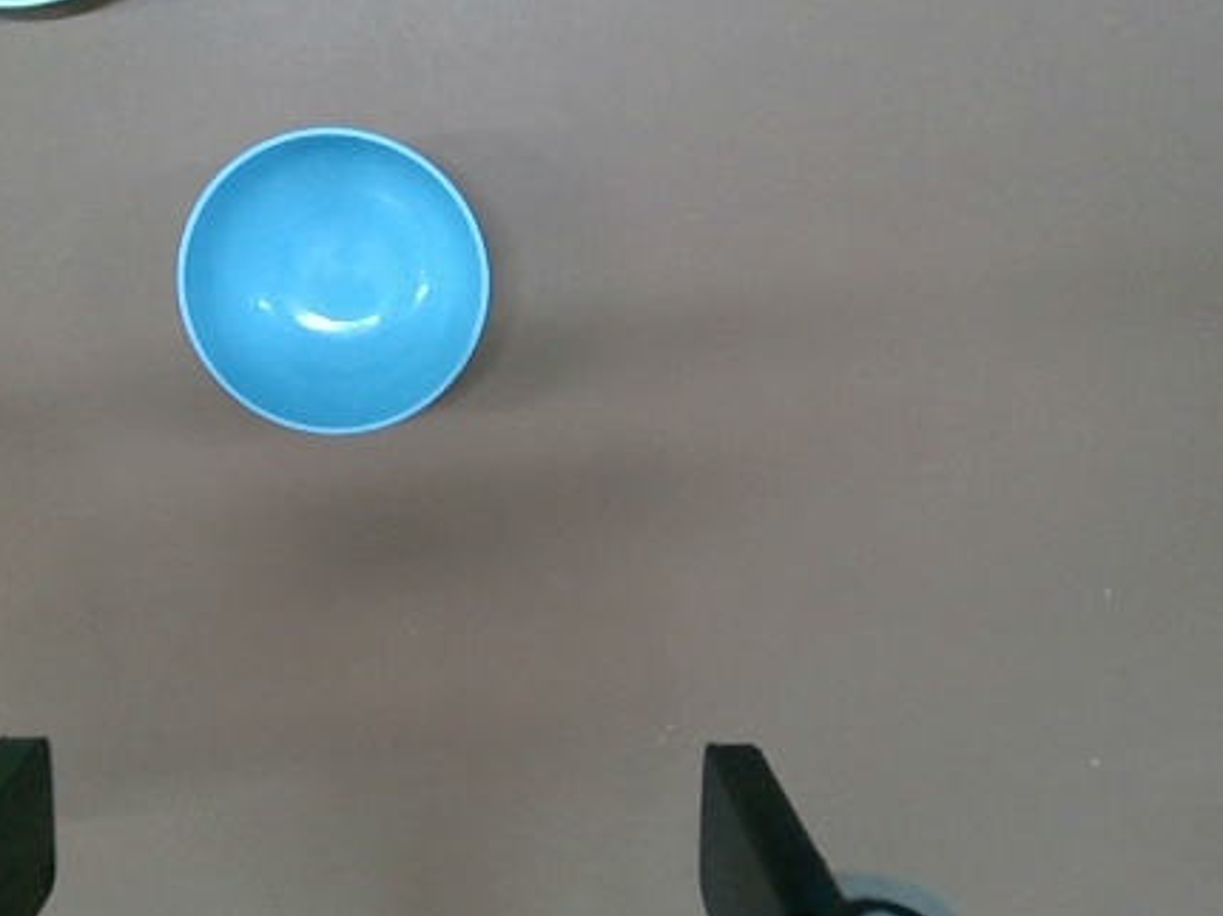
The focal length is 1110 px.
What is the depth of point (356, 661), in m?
0.572
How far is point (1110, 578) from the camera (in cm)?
56.0
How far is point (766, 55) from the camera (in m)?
0.505
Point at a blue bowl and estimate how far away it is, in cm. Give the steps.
Position in the image: (334, 254)
Edge pixels: (180, 281), (487, 281)
Apparent size = 487 - 180 = 307 px
Actual size ~ 13.4 cm
Distance = focal length * actual size / apparent size = 1110 * 13.4 / 307 = 48.4 cm
